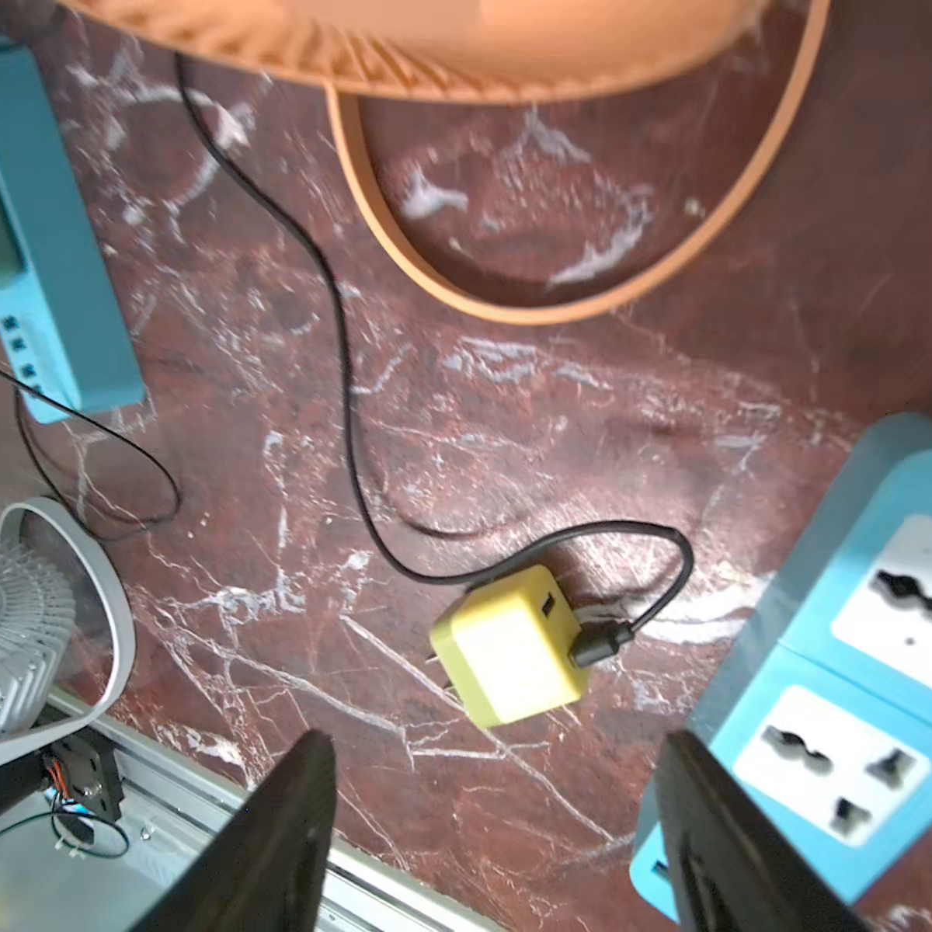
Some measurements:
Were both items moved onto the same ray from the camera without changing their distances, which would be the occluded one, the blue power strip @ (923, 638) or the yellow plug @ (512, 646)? The yellow plug
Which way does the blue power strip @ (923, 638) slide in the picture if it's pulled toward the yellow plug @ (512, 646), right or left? Left
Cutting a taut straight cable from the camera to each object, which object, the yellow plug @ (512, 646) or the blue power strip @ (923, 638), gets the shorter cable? The blue power strip
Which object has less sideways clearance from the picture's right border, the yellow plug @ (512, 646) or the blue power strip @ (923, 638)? The blue power strip
